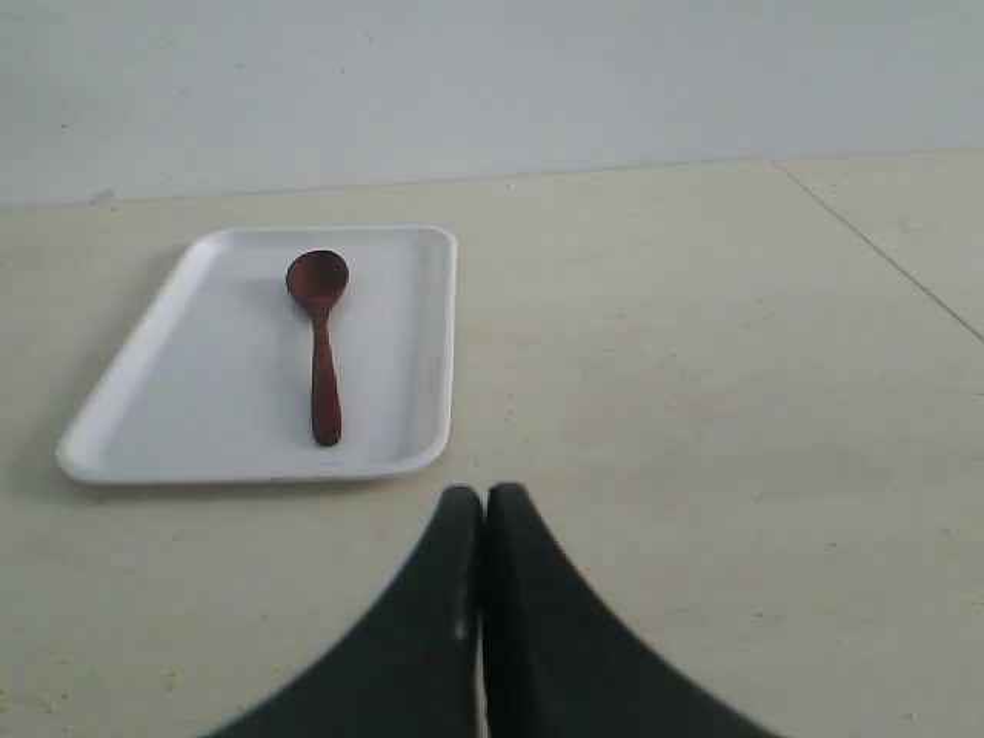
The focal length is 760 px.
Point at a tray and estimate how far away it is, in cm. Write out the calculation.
Position in the image: (203, 398)
Endpoints: (117, 357), (452, 352)
Apparent size = √((452 - 117)² + (357 - 352)²) = 335 px
Real size ≈ 19.7 cm
Depth = focal length × real size / apparent size = 760 × 19.7 / 335 = 44.7 cm
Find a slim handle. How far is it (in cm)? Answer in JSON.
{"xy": [326, 408], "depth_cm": 40.8}
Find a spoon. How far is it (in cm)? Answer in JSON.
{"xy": [319, 272], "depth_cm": 51.5}
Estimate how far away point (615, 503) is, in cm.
36.1
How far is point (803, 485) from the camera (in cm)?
37.0
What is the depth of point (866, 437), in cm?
39.8
